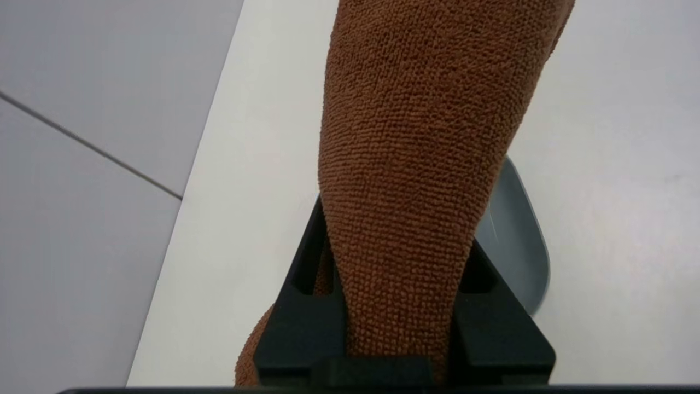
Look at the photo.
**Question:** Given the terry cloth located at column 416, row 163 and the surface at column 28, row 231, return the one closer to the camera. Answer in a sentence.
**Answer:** For the terry cloth located at column 416, row 163 versus the surface at column 28, row 231, closer to the camera is the terry cloth located at column 416, row 163.

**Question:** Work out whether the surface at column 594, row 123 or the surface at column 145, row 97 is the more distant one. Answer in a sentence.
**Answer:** Depth comparison of the surface at column 594, row 123 and the surface at column 145, row 97: the farther is the surface at column 145, row 97.

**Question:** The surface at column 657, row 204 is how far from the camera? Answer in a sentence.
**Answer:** From the viewpoint of this photo, the surface at column 657, row 204 is 19.5 cm away.

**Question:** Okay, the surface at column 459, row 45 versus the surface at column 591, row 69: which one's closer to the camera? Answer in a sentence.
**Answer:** In the depth comparison of the surface at column 459, row 45 and the surface at column 591, row 69, the closer one is the surface at column 459, row 45.

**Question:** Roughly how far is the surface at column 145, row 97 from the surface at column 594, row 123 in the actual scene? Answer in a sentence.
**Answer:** Taking depth into account, the surface at column 145, row 97 and the surface at column 594, row 123 are 35.3 cm apart.

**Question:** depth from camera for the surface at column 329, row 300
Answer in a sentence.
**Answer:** Along the camera's viewing axis, the surface at column 329, row 300 is 7.7 cm out.

